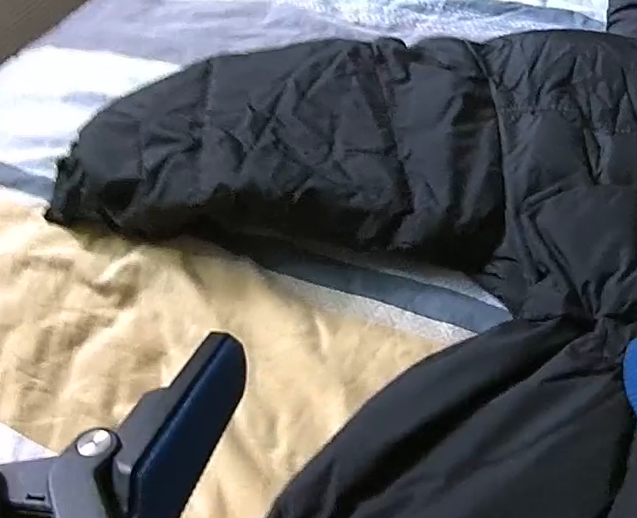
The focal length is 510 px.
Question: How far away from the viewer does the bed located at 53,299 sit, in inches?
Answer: 13 inches

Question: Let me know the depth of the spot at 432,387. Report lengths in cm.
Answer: 23 centimetres

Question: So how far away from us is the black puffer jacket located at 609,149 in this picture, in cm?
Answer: 31 centimetres

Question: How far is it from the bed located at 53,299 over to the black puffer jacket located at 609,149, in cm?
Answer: 40 centimetres

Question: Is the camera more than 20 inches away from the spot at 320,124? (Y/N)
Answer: N

